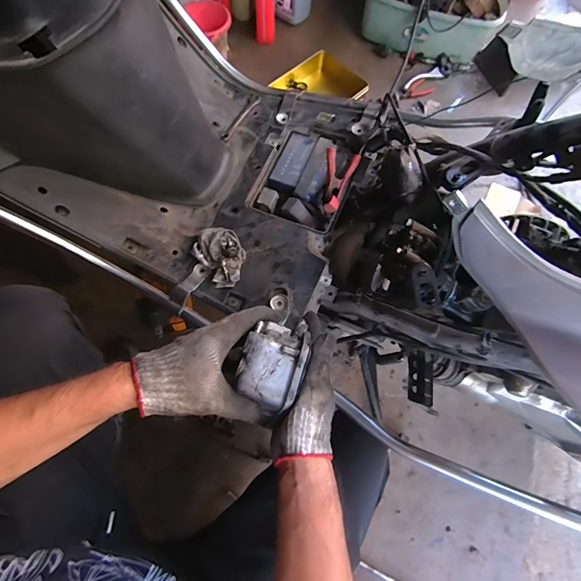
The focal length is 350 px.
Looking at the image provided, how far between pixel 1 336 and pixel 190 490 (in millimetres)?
547

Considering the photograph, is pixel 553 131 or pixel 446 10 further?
pixel 446 10

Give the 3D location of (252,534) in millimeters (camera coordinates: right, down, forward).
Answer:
(-49, 311, 445)

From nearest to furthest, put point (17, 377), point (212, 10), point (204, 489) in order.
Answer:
point (17, 377) → point (204, 489) → point (212, 10)

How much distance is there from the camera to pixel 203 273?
22.89 inches

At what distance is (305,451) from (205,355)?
0.13 metres

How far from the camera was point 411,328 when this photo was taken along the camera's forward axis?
44.9 centimetres

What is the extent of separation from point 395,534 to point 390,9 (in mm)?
1464

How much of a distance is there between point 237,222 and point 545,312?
1.519 feet

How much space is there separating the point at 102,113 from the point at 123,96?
34 millimetres

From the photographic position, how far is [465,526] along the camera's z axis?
0.76 meters

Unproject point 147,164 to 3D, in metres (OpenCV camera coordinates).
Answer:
(-0.213, -0.187, 0.519)

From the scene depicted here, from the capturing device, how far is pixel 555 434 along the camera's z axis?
0.58 metres

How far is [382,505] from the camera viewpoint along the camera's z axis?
76.5 centimetres

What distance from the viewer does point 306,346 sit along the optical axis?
0.36m

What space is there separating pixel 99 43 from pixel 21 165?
0.731 feet

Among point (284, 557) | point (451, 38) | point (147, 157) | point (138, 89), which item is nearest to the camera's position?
point (284, 557)

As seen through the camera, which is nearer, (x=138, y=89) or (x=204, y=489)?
(x=138, y=89)

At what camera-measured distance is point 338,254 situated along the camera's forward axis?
0.68 m

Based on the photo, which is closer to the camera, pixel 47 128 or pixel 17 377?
pixel 17 377

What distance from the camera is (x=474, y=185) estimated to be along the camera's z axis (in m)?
1.06

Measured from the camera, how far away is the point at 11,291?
1.265 ft

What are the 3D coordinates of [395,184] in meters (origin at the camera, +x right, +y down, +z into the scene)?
(0.191, -0.193, 0.635)
